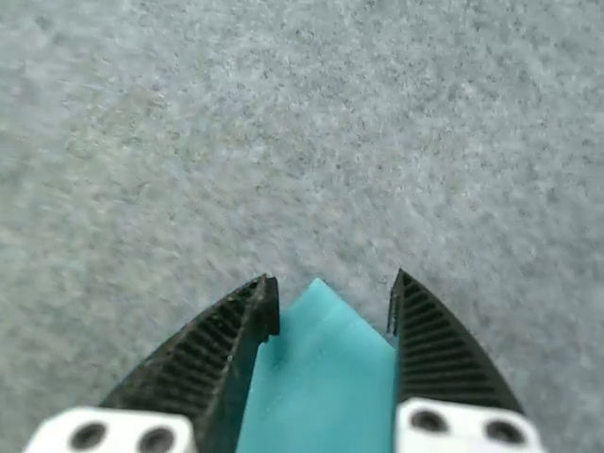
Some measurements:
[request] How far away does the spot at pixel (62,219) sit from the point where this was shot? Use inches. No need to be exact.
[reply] 6 in
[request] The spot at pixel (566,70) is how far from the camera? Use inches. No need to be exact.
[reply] 6 in
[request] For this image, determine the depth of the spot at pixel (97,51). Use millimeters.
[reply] 159 mm
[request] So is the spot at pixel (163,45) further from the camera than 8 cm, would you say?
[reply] Yes
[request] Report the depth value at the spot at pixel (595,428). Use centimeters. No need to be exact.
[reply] 13 cm
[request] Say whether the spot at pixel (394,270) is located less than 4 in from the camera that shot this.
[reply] No
